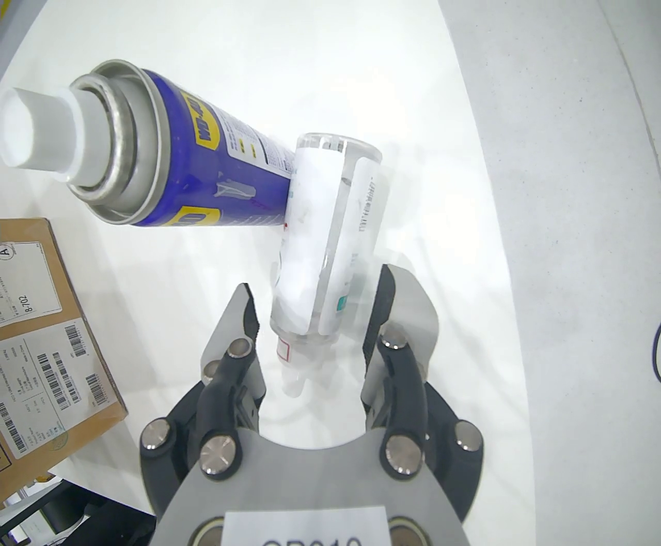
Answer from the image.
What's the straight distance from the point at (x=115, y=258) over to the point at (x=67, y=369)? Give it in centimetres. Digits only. 13.1
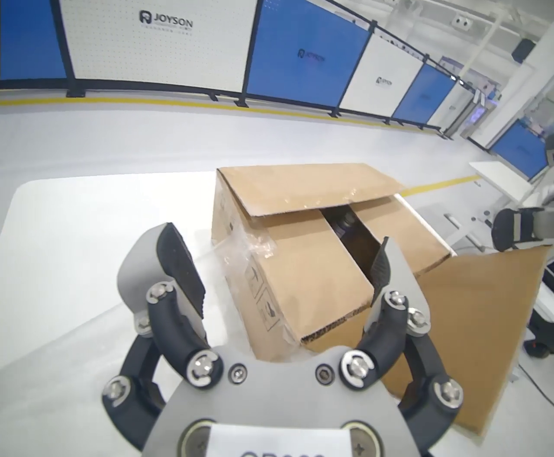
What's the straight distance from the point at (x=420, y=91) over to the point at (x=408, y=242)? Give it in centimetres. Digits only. 475.9
